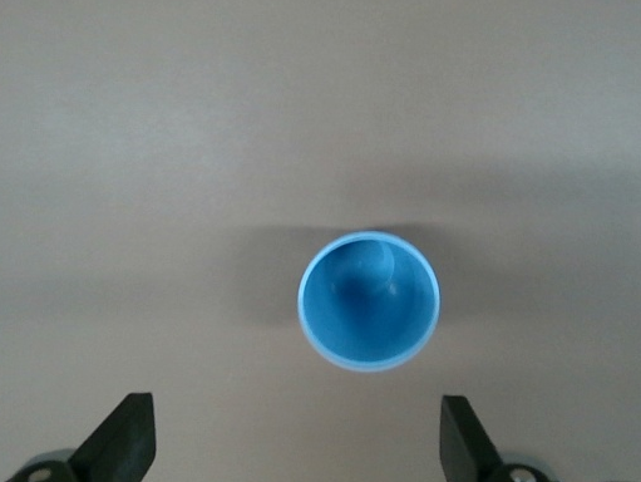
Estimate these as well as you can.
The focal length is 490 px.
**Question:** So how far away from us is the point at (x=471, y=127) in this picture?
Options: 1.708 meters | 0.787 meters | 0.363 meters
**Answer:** 0.363 meters

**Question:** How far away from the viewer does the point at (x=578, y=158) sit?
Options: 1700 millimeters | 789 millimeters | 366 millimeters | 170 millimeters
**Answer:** 366 millimeters

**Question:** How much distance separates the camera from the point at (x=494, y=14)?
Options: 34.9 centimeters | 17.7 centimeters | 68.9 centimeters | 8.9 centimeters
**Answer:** 34.9 centimeters

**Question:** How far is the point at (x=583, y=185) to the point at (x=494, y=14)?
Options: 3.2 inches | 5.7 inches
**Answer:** 5.7 inches

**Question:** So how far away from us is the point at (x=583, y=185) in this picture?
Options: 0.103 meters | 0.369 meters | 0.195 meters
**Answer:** 0.369 meters

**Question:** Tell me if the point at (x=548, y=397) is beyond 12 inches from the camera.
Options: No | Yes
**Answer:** Yes

